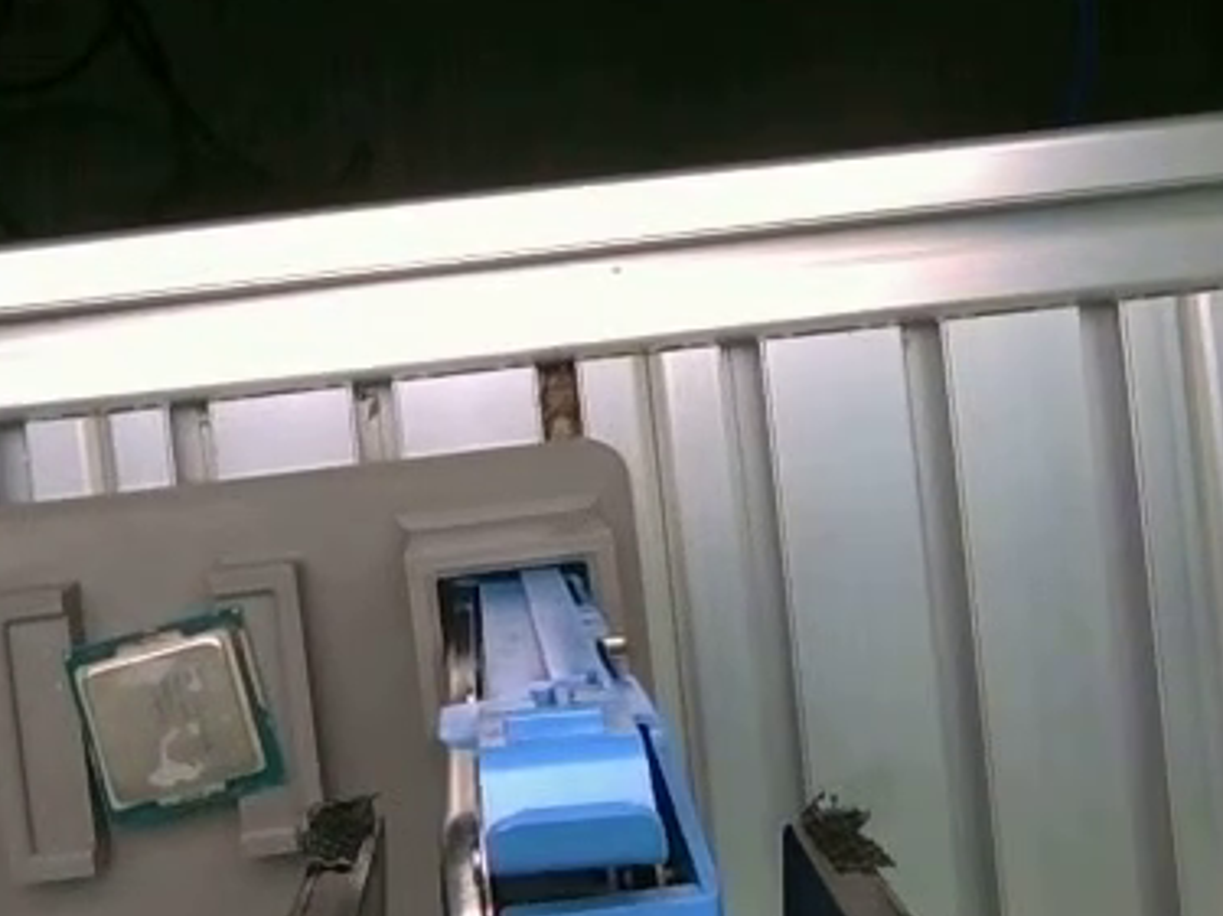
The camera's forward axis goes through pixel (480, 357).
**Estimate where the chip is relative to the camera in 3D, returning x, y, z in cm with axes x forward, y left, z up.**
(25.6, 6.1, -7.1)

